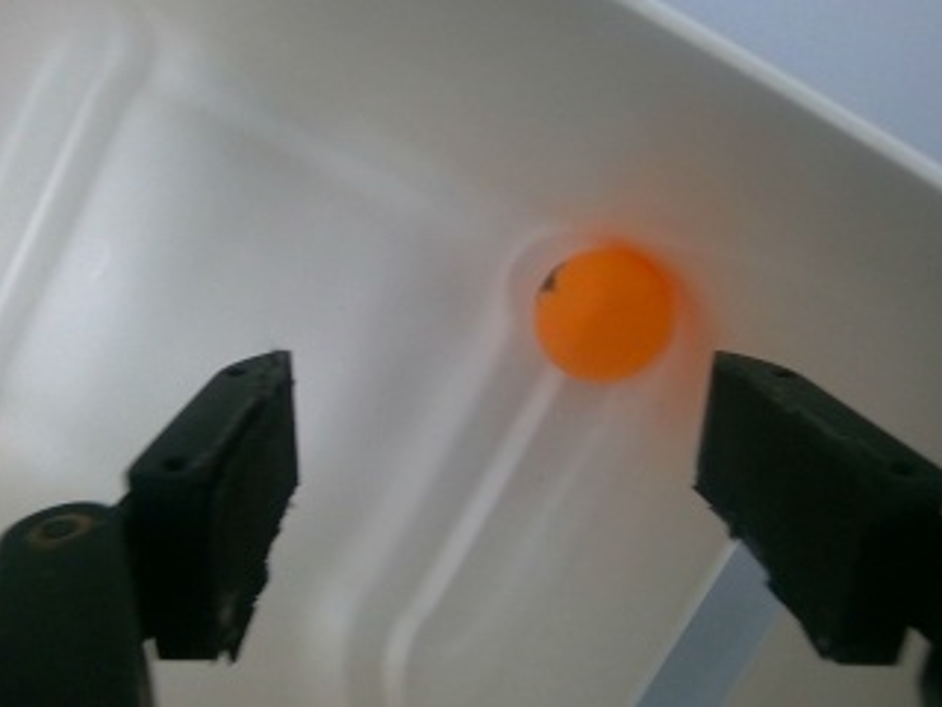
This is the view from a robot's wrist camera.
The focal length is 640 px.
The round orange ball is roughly 45 mm across.
